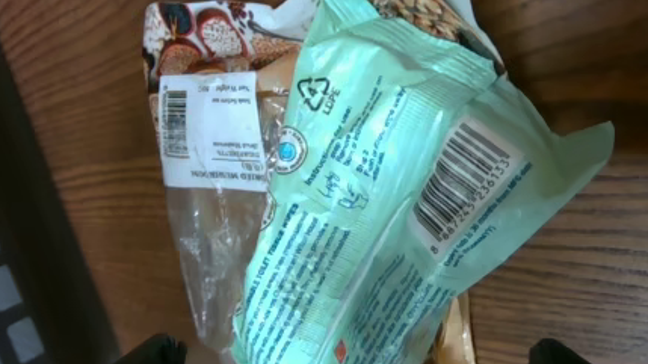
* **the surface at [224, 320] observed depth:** 190 mm.
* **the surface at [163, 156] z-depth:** 184 mm.
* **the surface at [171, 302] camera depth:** 299 mm.
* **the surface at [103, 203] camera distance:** 314 mm.
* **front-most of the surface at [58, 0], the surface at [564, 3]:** The surface at [564, 3].
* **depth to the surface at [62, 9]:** 269 mm.
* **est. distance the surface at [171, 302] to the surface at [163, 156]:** 144 mm.
